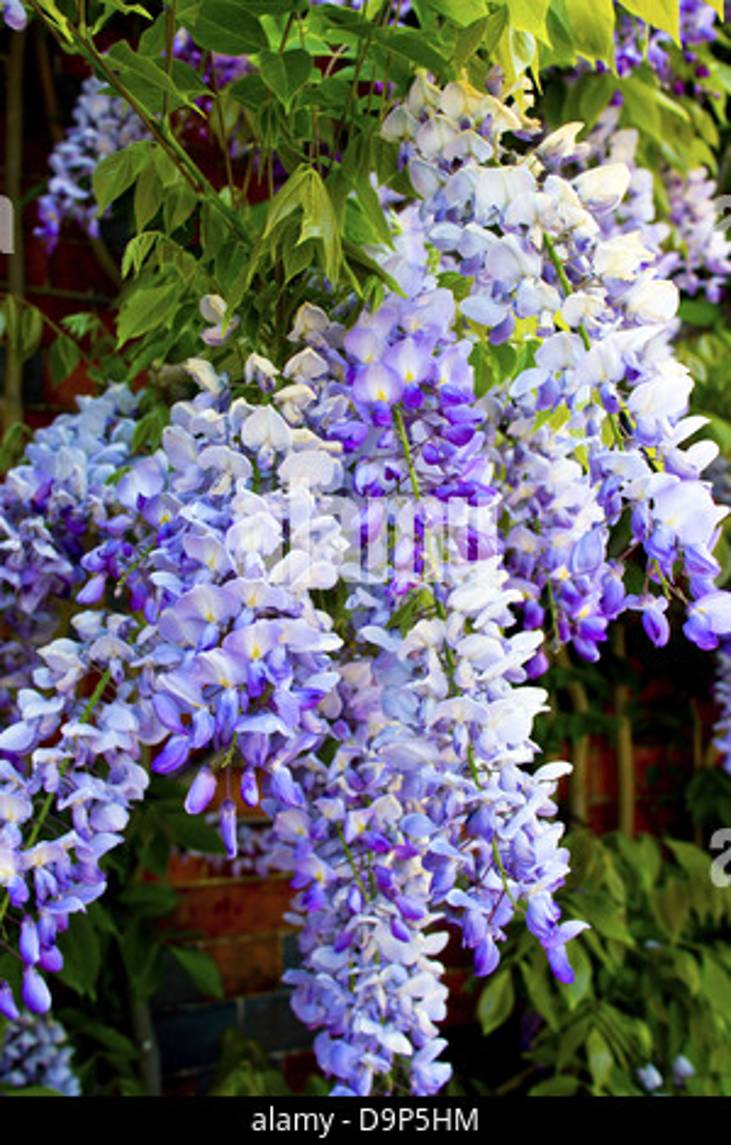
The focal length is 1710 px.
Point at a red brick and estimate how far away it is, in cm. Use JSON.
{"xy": [232, 907], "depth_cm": 156.6}
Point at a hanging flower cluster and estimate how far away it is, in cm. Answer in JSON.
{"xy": [113, 137], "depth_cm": 131.8}
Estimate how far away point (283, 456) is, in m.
0.889
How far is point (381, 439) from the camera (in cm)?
89.5
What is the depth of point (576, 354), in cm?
86.7
